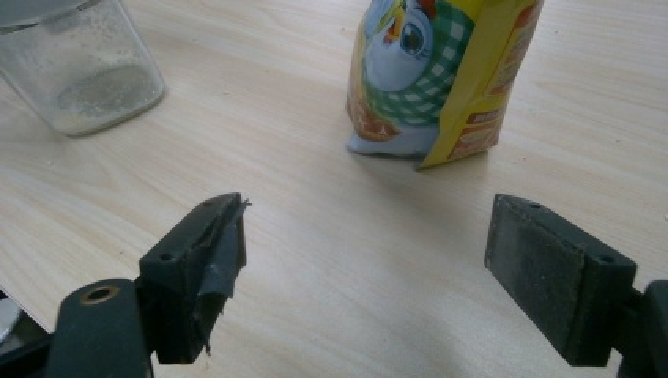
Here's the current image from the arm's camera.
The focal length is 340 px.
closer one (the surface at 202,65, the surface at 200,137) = surface at 200,137
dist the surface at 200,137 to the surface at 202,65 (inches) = 3.2
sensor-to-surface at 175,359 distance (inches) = 2.7
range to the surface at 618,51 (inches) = 8.8
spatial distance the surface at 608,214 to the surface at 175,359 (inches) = 7.1
